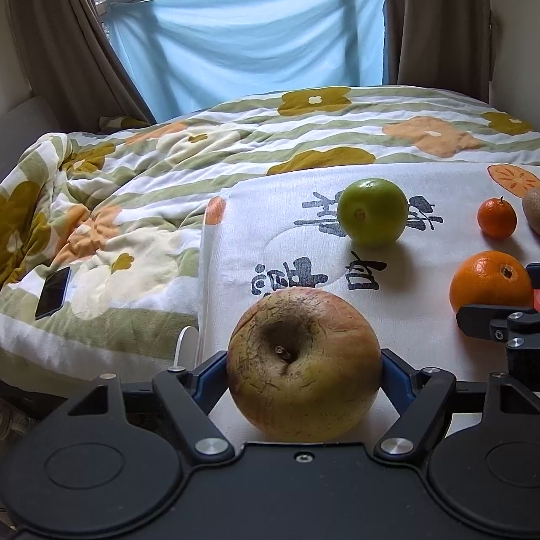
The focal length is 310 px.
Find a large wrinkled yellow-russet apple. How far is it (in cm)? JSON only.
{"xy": [304, 363], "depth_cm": 11.6}
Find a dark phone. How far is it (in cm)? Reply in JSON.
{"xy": [53, 291], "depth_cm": 51.3}
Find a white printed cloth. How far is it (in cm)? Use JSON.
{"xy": [428, 350], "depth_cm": 18.0}
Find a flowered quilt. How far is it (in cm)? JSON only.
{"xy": [141, 195], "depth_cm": 73.4}
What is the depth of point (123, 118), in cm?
119.1
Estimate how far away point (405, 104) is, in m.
0.932
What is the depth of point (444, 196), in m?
0.282
